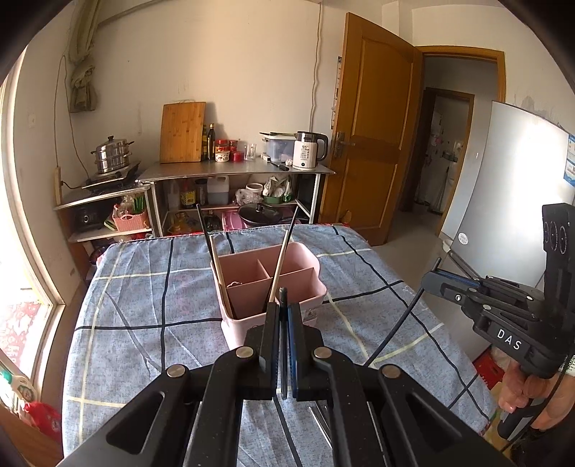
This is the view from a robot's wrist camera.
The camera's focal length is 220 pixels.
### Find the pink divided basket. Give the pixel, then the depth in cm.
306,253, 35 cm

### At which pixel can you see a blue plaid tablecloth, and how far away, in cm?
144,305, 37 cm

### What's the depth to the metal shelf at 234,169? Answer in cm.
approx. 122 cm

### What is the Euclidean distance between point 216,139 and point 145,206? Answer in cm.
approx. 70 cm

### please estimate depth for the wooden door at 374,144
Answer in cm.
approx. 141 cm

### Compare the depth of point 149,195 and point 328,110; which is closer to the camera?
point 149,195

